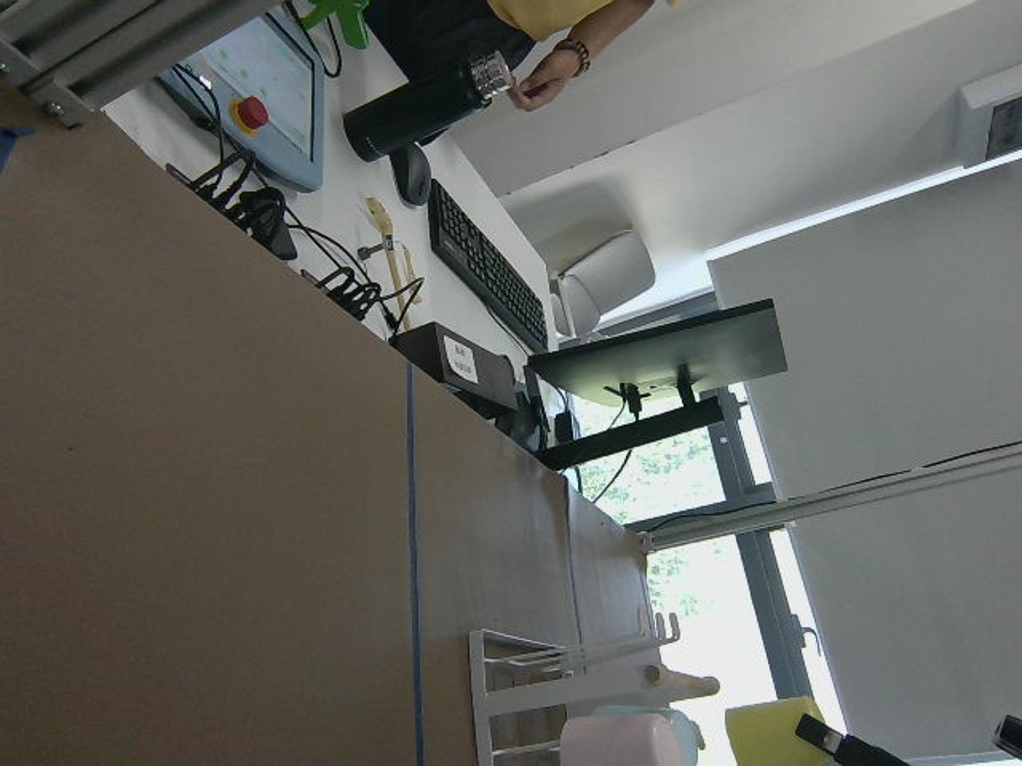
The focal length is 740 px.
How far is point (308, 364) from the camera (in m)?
0.585
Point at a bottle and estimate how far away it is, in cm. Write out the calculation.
Position in the image: (427, 104)
Endpoints: (352, 143), (506, 65)
Span in the image = sqrt((506 - 352)^2 + (143 - 65)^2) = 173 px
Real span: about 22.8 cm
Depth = focal length * real span / span in the image = 740 * 22.8 / 173 = 97.5 cm
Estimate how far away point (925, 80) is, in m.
2.098
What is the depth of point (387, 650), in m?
0.571
